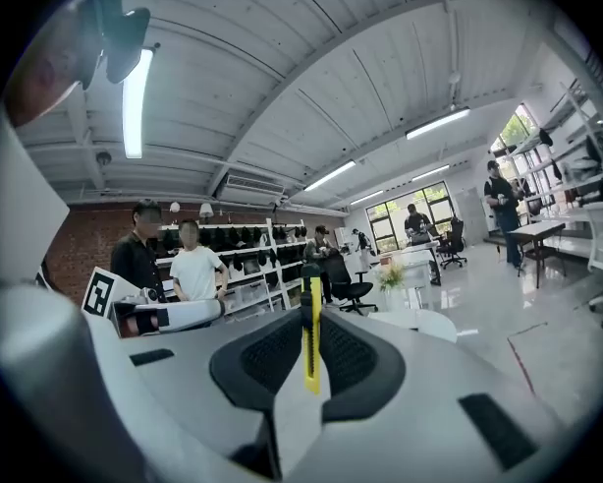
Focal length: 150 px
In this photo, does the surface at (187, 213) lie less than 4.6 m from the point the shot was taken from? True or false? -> true
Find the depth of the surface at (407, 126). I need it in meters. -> 1.74 m
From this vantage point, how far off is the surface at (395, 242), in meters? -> 4.46 m
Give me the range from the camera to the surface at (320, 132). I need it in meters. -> 1.93 m
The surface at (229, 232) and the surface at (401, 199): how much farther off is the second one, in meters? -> 2.04 m
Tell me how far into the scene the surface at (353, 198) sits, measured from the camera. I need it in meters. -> 4.66 m
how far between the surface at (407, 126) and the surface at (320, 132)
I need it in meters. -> 1.55 m
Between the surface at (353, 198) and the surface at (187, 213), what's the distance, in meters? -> 4.60 m
